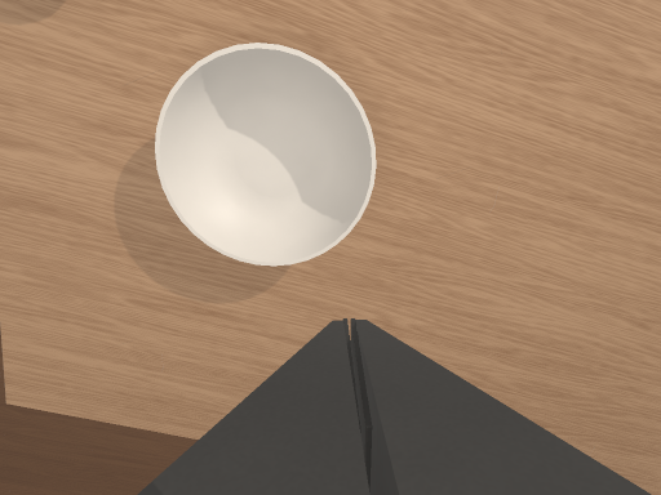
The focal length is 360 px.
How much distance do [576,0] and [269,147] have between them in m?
0.235

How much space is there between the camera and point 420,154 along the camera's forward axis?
284 millimetres

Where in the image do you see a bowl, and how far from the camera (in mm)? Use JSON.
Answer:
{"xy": [265, 154], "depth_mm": 278}

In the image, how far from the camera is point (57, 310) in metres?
0.335

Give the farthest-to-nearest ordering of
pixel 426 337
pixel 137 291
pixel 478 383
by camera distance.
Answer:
1. pixel 478 383
2. pixel 426 337
3. pixel 137 291

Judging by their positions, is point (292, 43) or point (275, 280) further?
point (275, 280)

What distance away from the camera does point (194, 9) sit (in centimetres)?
24.4

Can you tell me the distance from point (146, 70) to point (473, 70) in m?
0.235

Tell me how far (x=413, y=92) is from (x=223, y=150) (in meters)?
0.149

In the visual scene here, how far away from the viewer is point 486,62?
259mm

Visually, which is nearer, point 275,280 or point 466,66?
point 466,66

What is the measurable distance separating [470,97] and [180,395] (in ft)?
1.276

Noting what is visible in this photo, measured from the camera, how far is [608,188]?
0.297 m

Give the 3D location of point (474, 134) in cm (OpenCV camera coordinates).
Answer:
(11.1, -8.7, 27.8)

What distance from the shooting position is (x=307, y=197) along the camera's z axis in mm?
292

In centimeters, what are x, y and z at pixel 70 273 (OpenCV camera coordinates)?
(-23.1, 2.4, 32.0)

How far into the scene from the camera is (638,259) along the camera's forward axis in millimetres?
322

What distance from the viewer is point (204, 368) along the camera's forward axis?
1.193 ft
